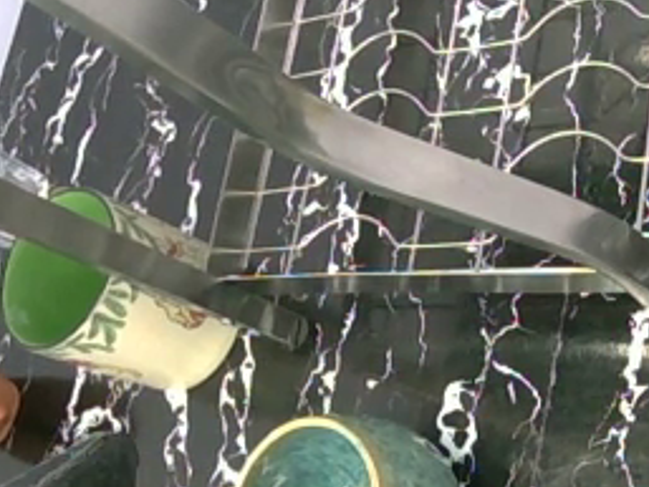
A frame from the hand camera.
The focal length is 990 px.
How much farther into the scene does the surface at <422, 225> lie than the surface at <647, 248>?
22 centimeters
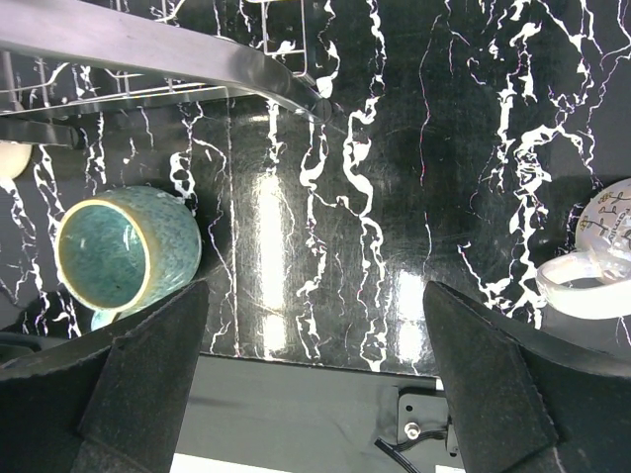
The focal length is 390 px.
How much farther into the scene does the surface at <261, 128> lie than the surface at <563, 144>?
5 centimeters
